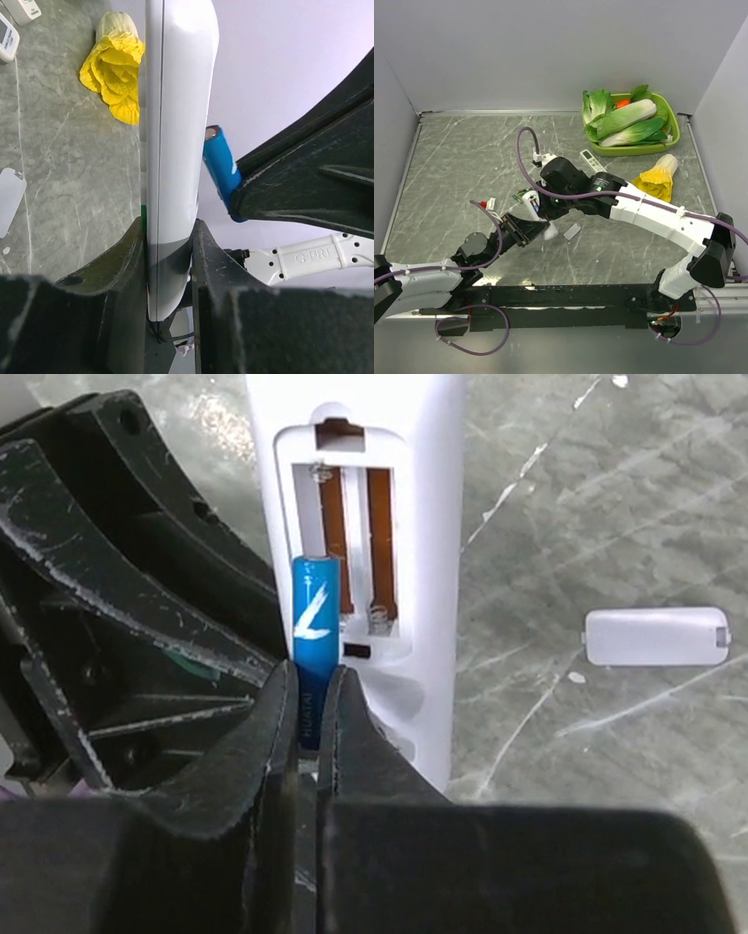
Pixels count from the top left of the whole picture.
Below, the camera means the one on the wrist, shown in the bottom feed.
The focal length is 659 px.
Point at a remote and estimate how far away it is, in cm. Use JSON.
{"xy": [382, 418], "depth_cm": 12.3}
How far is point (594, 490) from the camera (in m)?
0.310
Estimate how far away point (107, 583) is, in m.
0.156
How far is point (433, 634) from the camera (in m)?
0.155
